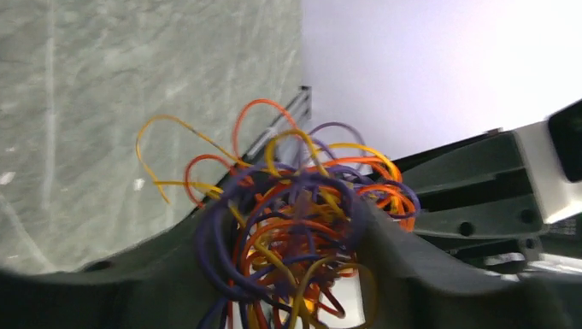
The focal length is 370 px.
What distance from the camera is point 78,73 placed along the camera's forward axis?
0.233 metres

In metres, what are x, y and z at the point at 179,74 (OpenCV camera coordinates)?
(-0.098, -0.080, 0.331)

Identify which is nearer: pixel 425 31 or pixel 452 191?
pixel 452 191

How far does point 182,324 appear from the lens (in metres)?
0.082

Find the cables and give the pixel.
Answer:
(291,232)

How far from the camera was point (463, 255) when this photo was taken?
0.210 metres

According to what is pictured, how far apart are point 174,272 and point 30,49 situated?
0.191 meters

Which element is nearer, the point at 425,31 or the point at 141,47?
the point at 141,47

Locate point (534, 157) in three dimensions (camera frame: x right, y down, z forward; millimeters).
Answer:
(128, -4, 186)

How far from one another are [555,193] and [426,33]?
1.586ft

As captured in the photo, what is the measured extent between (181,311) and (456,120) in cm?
66.2

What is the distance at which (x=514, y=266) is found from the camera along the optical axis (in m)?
0.206

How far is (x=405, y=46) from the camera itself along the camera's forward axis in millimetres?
616

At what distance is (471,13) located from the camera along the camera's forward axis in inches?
21.93

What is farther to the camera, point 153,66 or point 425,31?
point 425,31

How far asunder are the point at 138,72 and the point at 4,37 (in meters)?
0.097

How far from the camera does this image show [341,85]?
69.1 centimetres

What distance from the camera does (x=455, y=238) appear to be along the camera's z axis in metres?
0.196
